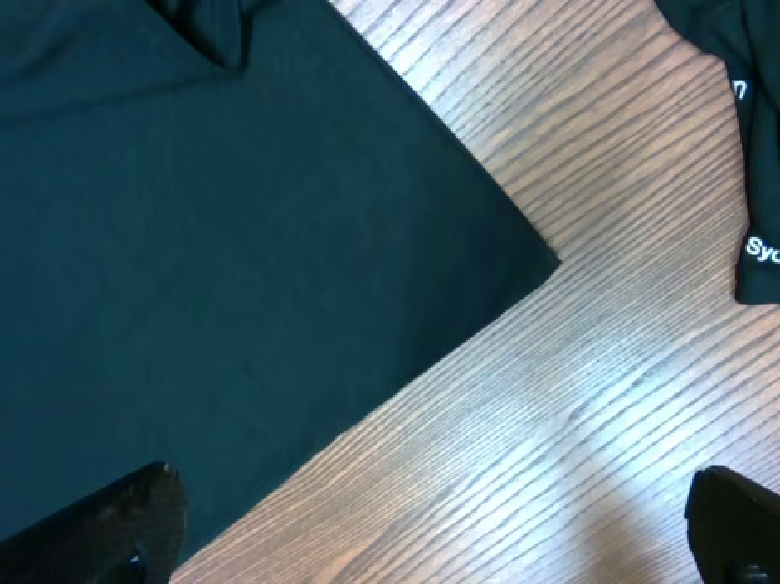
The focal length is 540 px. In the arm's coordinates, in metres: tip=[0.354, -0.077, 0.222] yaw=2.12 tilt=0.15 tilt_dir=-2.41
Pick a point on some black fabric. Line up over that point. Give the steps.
Black fabric: pixel (219, 239)
Where the gripper would land: (447, 246)
Gap right in the picture ~ -0.136 m
Gap up in the picture ~ 0.001 m
Picture right, in the arm's axes = (cos(yaw), sin(yaw)) = (cos(2.12), sin(2.12)) = (-0.522, 0.853)
Picture up, in the arm's axes = (-sin(yaw), cos(yaw)) = (-0.853, -0.522)
Move = gap right * picture right + gap up * picture up = -0.136 * (-0.522, 0.853) + 0.001 * (-0.853, -0.522) = (0.070, -0.117) m
Goal = tip + move = (0.354, -0.077) + (0.070, -0.117) = (0.424, -0.194) m
Distance to move = sqrt(0.070**2 + (-0.117)**2) = 0.136 m
Lined up to begin with (within 0.02 m)? 0.136 >= 0.02, so no
